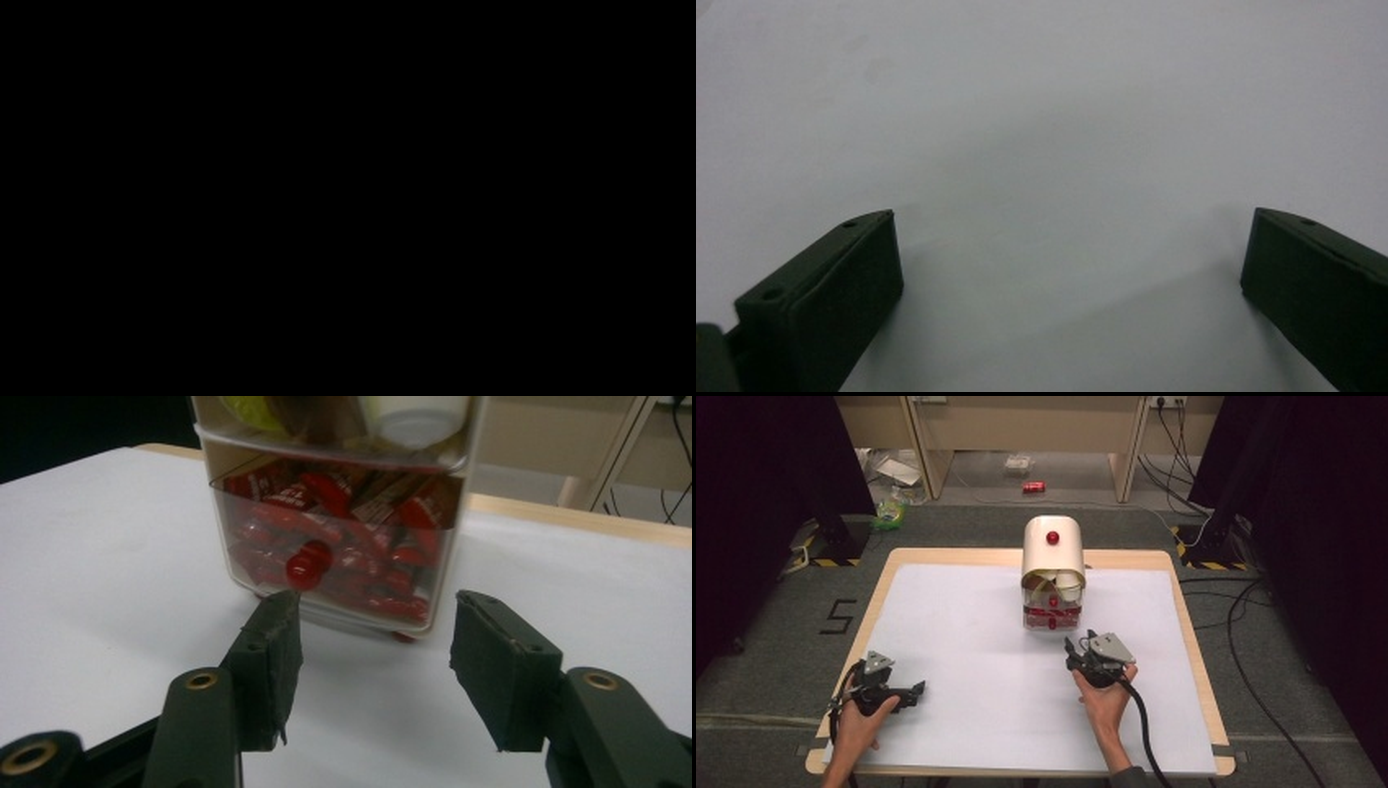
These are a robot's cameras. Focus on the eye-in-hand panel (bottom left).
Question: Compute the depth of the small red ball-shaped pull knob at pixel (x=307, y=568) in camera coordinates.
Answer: About 15.9 cm.

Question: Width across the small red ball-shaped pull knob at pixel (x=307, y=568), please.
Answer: About 1.6 cm.

